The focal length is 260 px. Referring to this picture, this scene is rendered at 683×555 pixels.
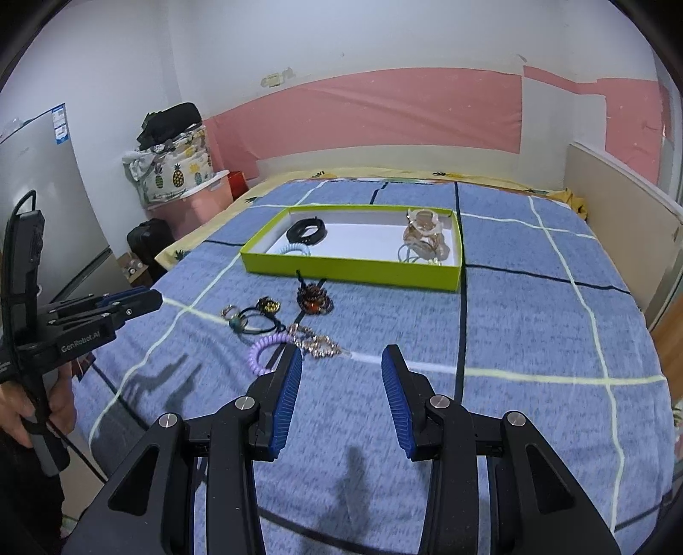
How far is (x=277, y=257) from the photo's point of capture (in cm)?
31.5

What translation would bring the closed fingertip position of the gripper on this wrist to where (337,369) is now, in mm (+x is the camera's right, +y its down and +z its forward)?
(-4, 33, 86)

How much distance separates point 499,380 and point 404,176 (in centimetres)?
138.8

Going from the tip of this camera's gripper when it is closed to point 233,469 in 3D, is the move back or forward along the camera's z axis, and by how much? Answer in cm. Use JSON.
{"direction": "back", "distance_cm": 8.0}

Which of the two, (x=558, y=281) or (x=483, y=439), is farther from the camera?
(x=558, y=281)

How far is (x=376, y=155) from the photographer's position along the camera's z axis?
1418mm

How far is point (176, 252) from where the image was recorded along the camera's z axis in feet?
3.451

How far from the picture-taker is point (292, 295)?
30.1 cm

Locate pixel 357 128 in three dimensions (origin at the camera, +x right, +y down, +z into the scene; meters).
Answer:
(0.101, -0.930, 1.341)

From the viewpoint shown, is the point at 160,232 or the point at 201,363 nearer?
the point at 201,363

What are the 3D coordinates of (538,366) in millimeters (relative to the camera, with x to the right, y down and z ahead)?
(177, 72, 179)

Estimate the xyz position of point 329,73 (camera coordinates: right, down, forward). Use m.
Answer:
(-0.064, -1.236, 1.153)

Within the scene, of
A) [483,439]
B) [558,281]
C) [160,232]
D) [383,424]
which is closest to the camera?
[483,439]

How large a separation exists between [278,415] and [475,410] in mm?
161

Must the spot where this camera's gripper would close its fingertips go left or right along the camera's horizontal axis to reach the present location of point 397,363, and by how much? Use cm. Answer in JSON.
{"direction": "right", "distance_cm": 2.2}

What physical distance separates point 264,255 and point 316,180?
1.338 feet

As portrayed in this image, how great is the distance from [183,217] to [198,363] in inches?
57.02

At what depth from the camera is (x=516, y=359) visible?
0.190 meters

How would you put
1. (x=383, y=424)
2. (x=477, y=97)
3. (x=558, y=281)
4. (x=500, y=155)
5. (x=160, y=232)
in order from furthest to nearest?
(x=160, y=232) → (x=500, y=155) → (x=477, y=97) → (x=558, y=281) → (x=383, y=424)

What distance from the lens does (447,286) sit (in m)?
0.268

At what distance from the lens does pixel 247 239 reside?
0.436 meters

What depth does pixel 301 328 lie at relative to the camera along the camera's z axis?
0.816ft

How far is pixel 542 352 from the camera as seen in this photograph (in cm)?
18.8

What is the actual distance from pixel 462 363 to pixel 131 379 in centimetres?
34.5

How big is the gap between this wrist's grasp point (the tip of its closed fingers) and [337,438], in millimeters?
82

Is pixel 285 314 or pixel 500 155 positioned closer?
pixel 285 314

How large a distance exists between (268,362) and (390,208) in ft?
0.940
